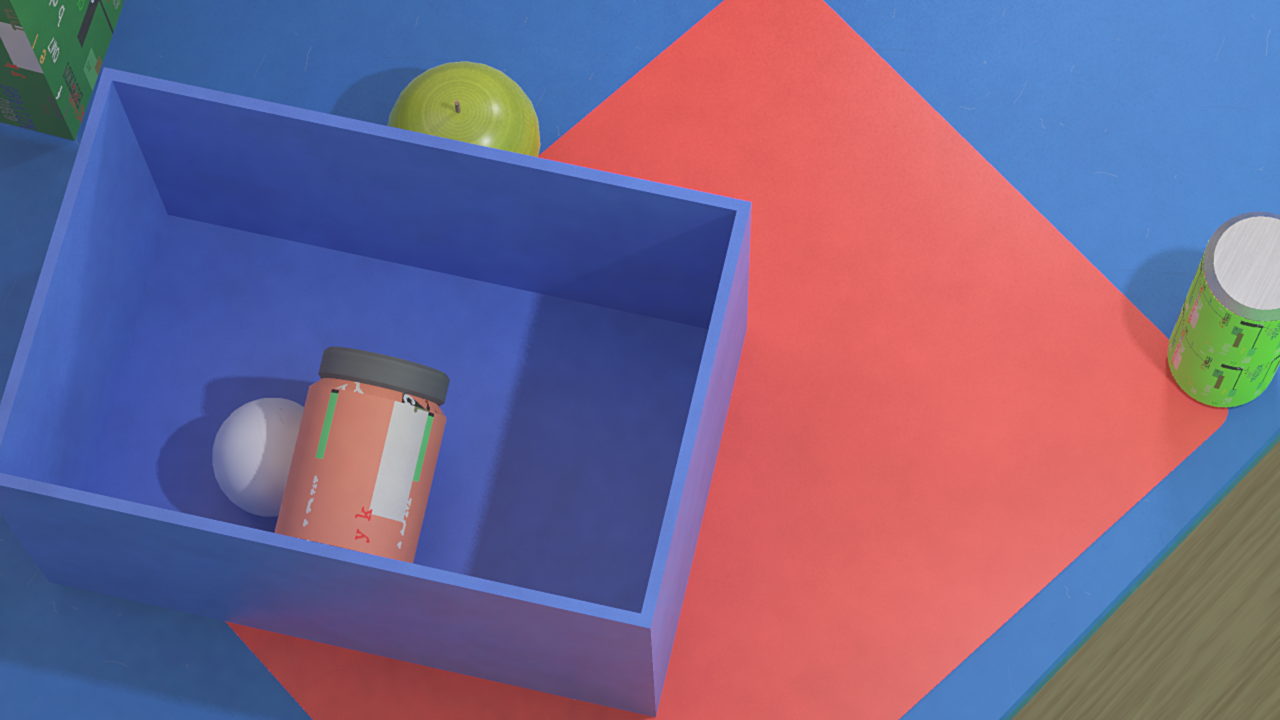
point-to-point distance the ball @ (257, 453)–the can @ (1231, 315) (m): 0.5
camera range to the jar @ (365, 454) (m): 1.5
